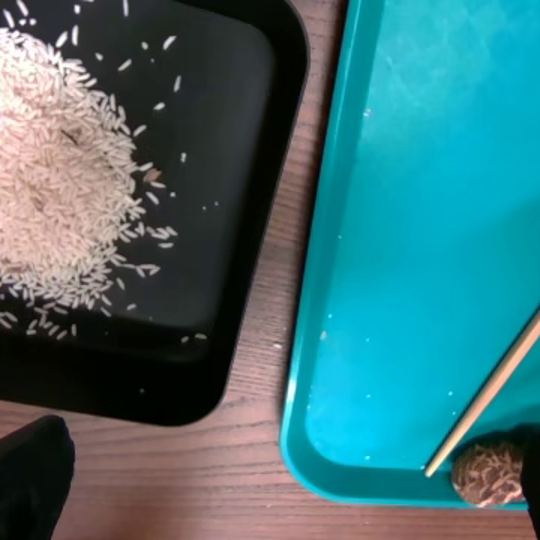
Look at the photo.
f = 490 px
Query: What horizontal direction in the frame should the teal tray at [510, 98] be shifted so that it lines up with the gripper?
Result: left
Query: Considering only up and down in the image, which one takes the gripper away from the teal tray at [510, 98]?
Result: down
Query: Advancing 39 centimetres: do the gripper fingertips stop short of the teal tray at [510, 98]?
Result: No
